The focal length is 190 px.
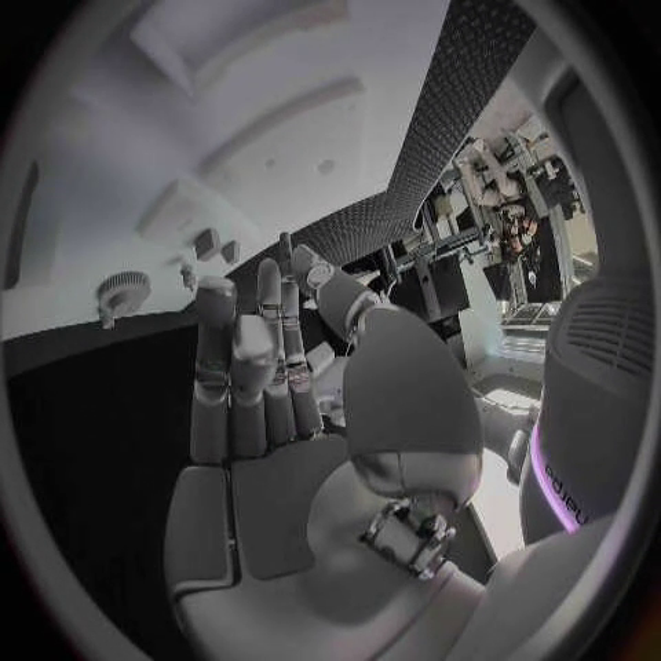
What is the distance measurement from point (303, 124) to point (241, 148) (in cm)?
4.0

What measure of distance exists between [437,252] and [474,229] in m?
0.282

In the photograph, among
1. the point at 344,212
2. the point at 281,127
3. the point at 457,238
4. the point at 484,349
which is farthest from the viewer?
the point at 484,349

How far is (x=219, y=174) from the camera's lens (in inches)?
3.78

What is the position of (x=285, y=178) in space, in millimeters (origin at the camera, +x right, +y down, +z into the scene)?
(-33, -100, 132)

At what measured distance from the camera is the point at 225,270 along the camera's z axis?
0.799ft

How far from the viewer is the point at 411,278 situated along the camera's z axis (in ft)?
3.612

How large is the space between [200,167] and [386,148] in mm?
156

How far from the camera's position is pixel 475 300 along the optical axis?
2524 mm

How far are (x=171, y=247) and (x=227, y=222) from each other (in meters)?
0.058

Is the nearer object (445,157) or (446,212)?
(445,157)

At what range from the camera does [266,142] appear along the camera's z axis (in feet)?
0.295

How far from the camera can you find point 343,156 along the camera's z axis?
133mm

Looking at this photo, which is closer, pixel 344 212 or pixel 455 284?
pixel 344 212

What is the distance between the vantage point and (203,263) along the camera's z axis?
0.190 m

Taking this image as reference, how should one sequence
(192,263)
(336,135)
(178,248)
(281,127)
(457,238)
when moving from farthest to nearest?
(457,238) > (192,263) > (178,248) > (336,135) > (281,127)

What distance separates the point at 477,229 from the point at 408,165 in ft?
3.782

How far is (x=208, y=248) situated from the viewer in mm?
136

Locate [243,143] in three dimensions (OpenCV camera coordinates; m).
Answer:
(-0.050, -0.091, 0.084)

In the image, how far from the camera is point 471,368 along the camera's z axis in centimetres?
282.2

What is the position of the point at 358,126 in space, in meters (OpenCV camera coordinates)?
(0.024, -0.120, 0.104)

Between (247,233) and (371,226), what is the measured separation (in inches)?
10.27

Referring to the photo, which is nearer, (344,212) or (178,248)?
(178,248)
